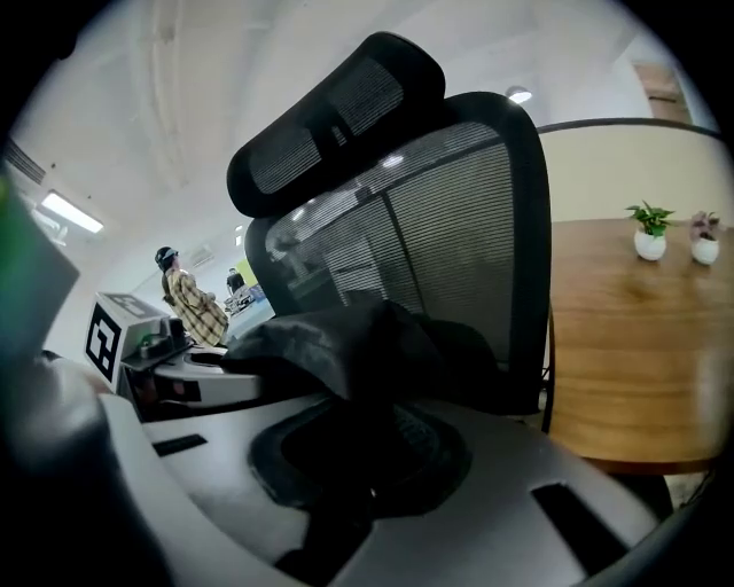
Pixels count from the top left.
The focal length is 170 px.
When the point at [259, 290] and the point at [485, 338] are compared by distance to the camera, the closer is the point at [485, 338].
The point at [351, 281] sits 29 cm from the camera.
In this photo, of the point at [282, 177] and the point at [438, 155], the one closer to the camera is the point at [438, 155].
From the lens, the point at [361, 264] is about 27 cm away.
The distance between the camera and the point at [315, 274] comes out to 31 cm.
